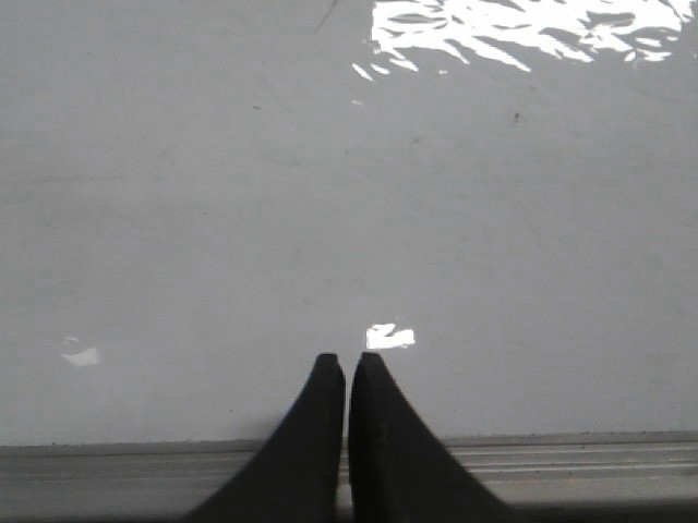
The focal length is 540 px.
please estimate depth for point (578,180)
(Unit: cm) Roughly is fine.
16 cm
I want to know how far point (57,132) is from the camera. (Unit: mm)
153 mm
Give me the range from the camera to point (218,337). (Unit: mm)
148 mm
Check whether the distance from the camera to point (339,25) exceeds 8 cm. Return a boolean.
true
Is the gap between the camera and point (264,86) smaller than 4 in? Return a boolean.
false
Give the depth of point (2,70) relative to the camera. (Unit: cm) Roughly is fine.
15 cm
